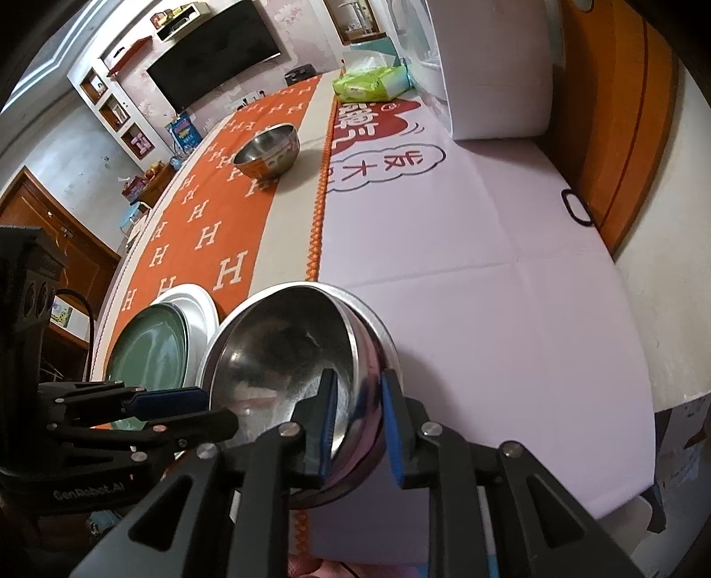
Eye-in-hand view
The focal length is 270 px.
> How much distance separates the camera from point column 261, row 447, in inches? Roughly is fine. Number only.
3
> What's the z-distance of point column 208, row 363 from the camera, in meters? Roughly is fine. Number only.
0.17
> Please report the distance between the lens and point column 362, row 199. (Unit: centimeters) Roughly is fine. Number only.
29
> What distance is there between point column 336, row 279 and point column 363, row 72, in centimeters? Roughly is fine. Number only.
46
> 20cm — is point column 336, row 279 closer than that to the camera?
no
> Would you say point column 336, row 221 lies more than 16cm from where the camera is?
yes
